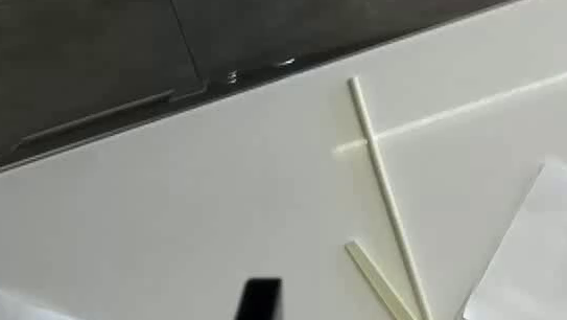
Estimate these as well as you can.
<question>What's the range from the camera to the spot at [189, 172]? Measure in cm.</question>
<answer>50.6 cm.</answer>
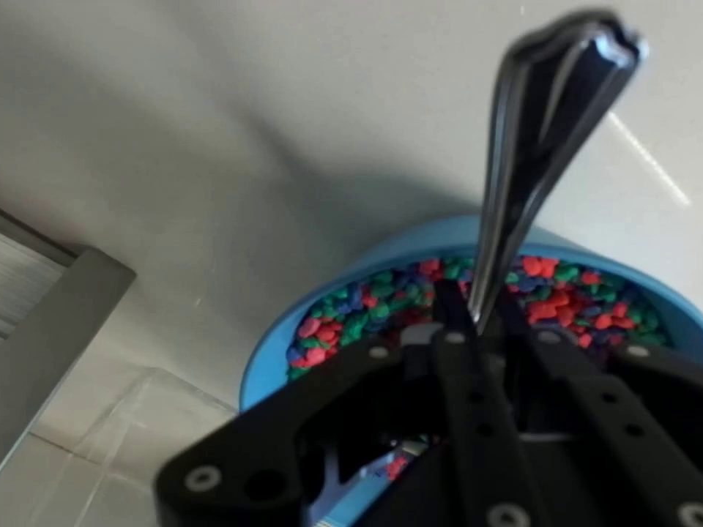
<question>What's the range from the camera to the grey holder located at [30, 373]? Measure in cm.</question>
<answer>19.4 cm.</answer>
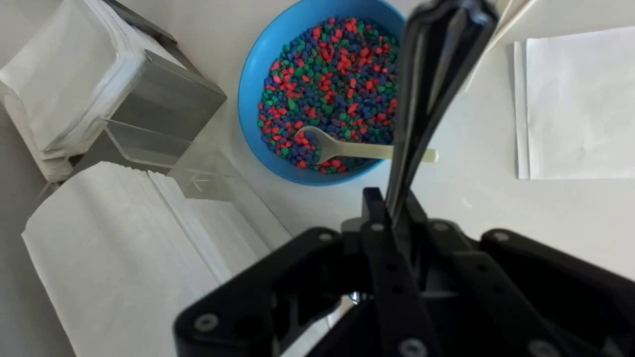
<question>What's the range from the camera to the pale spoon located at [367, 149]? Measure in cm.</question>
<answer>29.7 cm.</answer>
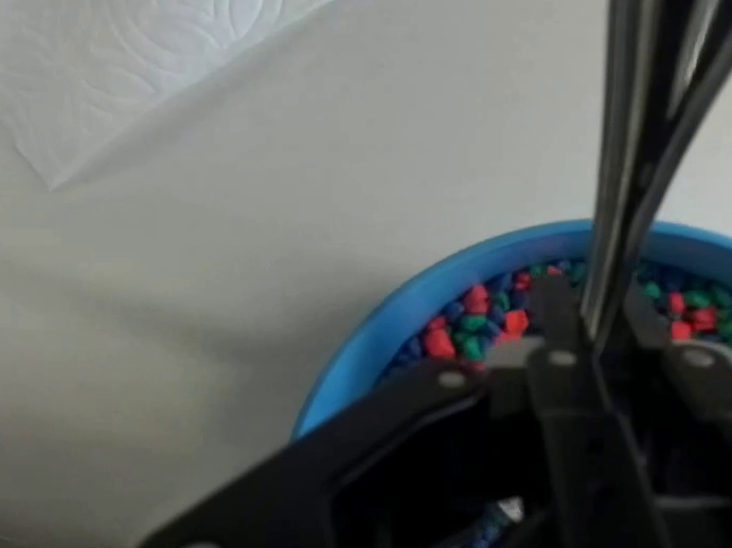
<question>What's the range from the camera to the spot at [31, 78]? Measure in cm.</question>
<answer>27.4 cm.</answer>
